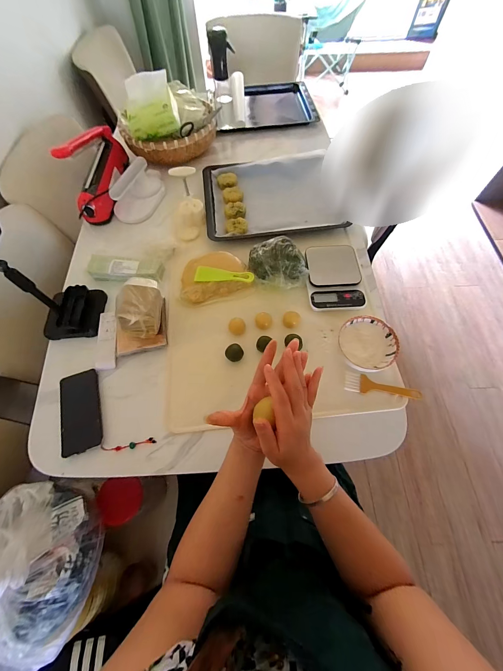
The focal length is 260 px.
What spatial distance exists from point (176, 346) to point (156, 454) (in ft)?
0.71

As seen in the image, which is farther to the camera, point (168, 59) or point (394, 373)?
point (168, 59)

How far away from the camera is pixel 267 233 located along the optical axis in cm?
71.8

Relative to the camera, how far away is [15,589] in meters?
0.39

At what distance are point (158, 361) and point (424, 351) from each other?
1.32m

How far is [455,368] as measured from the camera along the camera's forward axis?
1318mm

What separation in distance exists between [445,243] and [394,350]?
5.095 ft

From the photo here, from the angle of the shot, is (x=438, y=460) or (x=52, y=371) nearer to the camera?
(x=52, y=371)

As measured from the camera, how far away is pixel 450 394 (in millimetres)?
1249

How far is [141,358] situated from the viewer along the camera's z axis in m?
0.58

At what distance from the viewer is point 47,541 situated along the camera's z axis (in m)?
0.44

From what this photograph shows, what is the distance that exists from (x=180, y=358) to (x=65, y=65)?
1.33 metres

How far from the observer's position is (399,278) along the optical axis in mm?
1523

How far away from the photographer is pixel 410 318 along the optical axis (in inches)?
56.22

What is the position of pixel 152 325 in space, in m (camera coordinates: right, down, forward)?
(-0.218, -0.021, 0.575)

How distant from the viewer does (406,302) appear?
57.93 inches

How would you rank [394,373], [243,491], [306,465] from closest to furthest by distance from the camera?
[306,465]
[243,491]
[394,373]

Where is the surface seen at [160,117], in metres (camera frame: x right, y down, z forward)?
(-0.252, -0.602, 0.725)

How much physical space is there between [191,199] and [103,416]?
576mm

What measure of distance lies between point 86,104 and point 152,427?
140.4 centimetres

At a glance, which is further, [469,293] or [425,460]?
[469,293]

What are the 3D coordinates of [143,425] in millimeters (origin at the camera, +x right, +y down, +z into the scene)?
(-214, 178, 517)

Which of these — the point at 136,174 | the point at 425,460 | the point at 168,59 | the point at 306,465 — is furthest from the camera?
the point at 168,59
